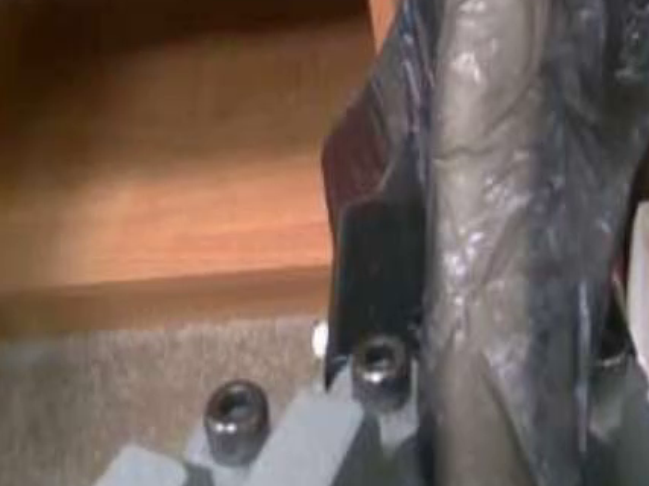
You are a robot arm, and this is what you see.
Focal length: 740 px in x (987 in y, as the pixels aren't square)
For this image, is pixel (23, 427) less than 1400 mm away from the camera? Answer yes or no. Yes.
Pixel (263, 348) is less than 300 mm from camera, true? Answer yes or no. No.
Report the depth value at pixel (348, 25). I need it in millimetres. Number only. 702
